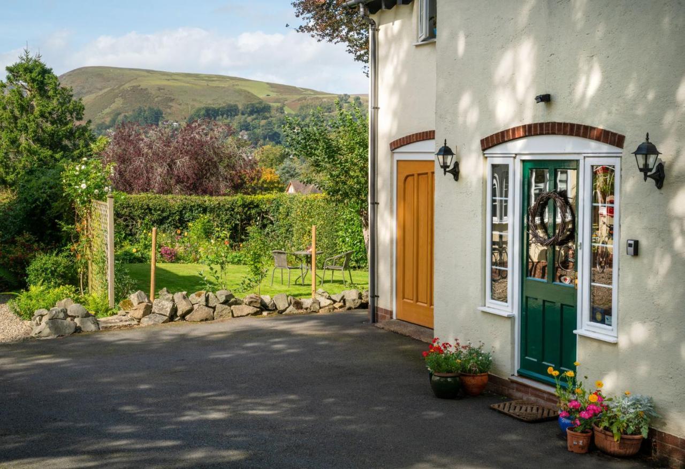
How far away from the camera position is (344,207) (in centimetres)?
1881

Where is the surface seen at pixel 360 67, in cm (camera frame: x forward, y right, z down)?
(2211, 56, -516)

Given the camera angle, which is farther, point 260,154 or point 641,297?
point 260,154

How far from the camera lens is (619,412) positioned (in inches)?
245

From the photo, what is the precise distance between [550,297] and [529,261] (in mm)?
505

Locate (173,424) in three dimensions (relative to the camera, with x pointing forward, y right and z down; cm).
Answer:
(716, -169, 190)

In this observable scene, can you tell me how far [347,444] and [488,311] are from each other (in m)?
2.51

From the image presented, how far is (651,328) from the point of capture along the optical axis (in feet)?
20.3

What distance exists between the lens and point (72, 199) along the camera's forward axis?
45.5 feet

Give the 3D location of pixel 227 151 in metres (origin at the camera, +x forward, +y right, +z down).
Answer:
(32.78, -5.30, -3.80)

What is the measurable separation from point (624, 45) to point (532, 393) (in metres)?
3.69

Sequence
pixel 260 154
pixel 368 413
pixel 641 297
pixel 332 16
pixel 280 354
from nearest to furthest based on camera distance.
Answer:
pixel 641 297, pixel 368 413, pixel 280 354, pixel 332 16, pixel 260 154

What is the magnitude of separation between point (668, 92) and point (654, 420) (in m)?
2.81

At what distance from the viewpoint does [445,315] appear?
29.5ft

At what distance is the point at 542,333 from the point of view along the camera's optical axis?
766cm

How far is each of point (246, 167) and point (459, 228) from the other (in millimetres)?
25799

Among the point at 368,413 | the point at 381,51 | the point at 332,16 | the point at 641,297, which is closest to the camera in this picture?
the point at 641,297

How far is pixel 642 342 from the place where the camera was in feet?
20.6

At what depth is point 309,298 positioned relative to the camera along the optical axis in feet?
46.9

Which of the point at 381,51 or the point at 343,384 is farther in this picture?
the point at 381,51

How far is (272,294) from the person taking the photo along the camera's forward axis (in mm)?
15250

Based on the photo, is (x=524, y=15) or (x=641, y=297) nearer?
(x=641, y=297)

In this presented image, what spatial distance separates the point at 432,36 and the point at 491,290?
450cm
